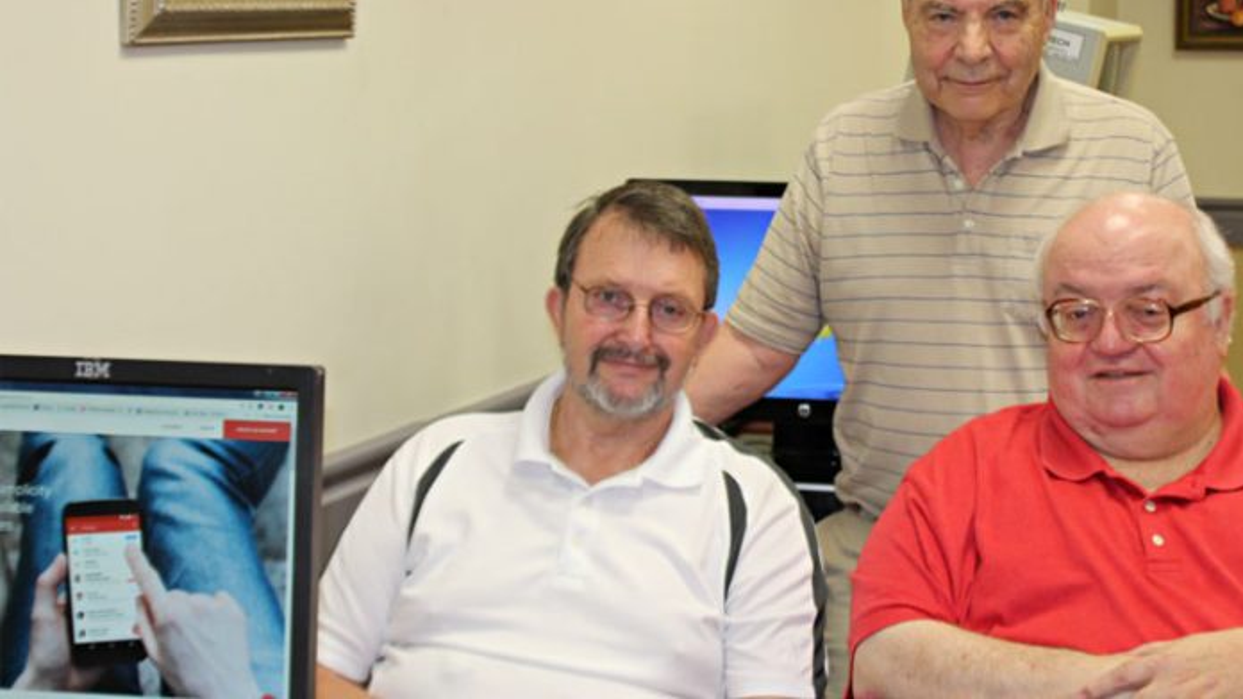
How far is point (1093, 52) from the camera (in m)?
4.242
